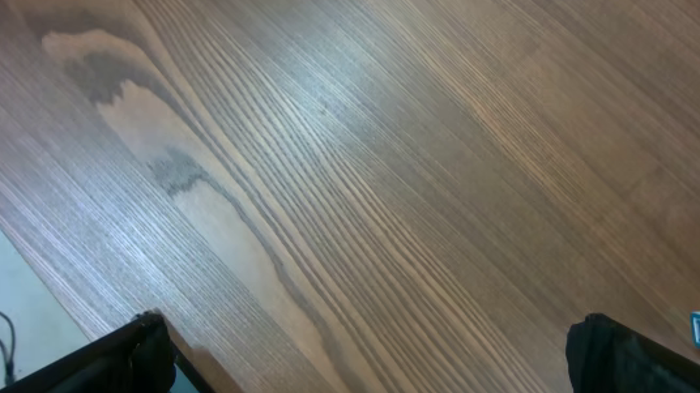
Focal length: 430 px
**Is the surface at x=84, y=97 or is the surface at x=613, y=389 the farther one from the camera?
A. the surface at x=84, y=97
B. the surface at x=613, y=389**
A

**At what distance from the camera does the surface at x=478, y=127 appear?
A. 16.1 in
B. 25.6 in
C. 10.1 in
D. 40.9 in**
A

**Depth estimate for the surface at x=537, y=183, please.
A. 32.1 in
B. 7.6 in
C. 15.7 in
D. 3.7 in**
C

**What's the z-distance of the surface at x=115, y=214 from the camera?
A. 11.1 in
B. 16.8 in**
B

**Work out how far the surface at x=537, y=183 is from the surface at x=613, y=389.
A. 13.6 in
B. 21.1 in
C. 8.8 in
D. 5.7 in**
A

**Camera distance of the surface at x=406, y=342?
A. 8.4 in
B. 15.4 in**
B

